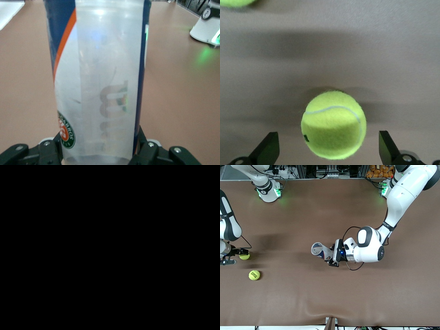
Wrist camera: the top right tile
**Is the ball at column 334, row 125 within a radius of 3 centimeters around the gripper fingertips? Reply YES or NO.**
YES

